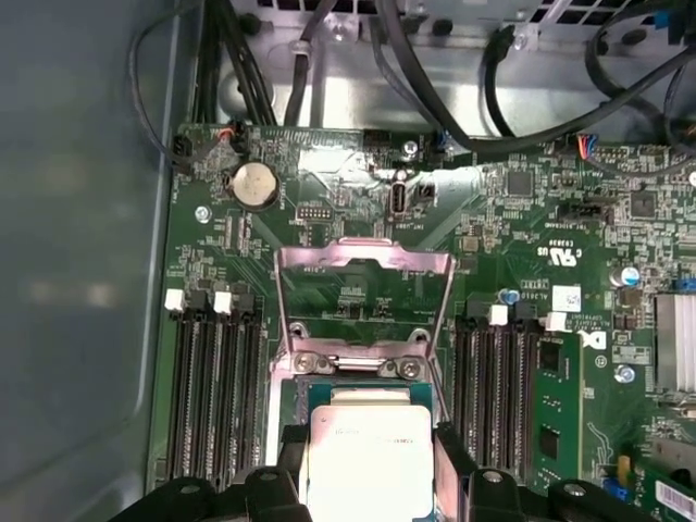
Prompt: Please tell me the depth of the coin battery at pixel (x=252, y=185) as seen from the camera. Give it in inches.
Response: 7.7 inches, roughly.

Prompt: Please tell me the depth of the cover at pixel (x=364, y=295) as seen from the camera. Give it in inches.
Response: 7.7 inches, roughly.

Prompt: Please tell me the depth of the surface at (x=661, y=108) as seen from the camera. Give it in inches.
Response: 8.1 inches, roughly.

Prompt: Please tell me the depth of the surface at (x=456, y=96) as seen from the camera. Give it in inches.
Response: 8.6 inches, roughly.

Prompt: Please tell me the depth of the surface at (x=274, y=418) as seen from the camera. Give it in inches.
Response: 7.5 inches, roughly.

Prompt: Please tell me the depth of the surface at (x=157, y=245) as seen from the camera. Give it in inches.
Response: 7.6 inches, roughly.

